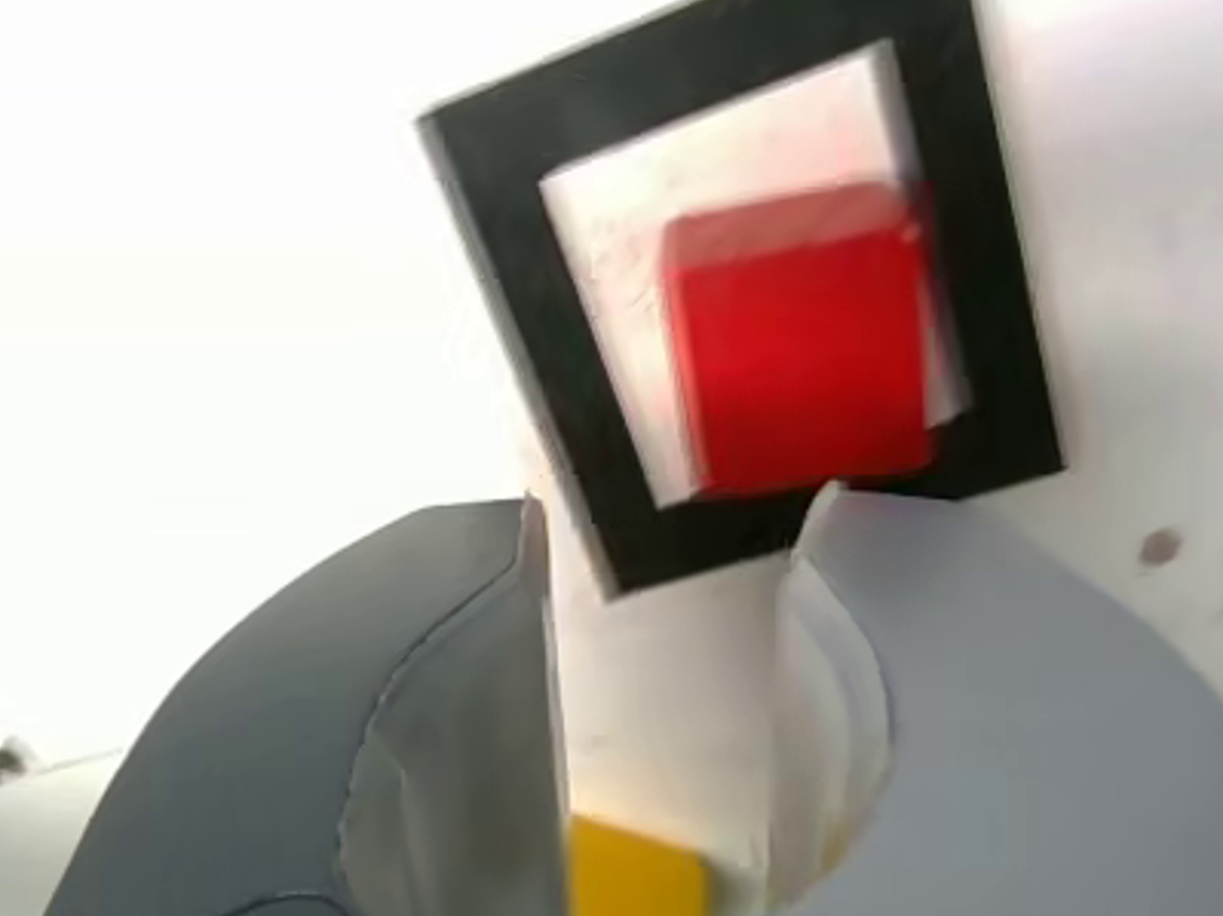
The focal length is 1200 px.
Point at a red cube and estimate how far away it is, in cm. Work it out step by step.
Pixel: (792, 292)
Endpoints: (674, 356), (923, 323)
Size in the image = sqrt((923 - 674)^2 + (356 - 323)^2) = 251 px
True size: about 3.9 cm
Depth = focal length * true size / size in the image = 1200 * 3.9 / 251 = 18.6 cm
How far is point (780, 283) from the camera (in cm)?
18.8
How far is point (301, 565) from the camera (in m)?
0.269
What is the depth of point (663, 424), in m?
0.243
